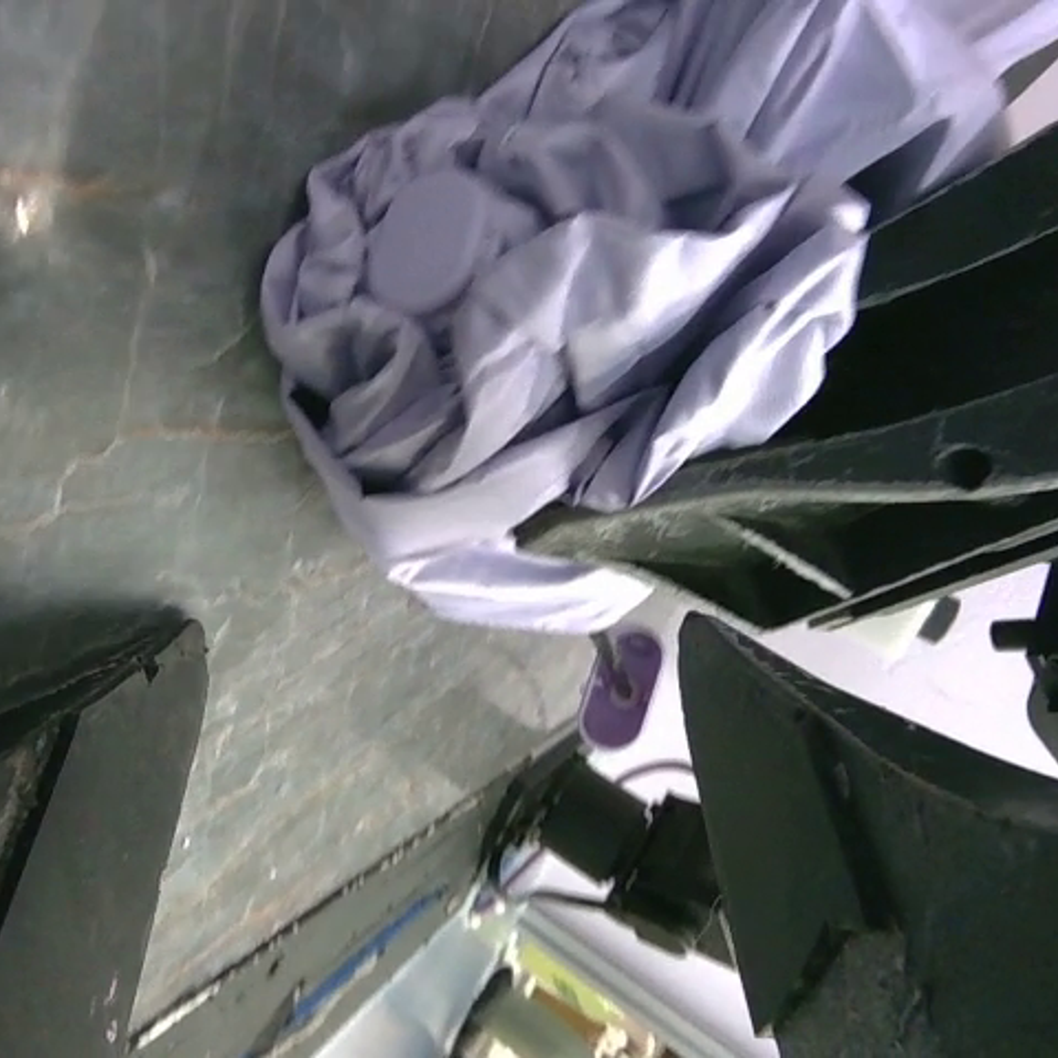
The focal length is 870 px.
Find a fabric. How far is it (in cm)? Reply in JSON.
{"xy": [560, 285], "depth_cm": 11.2}
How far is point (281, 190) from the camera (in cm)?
11.8
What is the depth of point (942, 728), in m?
0.749
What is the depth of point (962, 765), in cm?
8.4
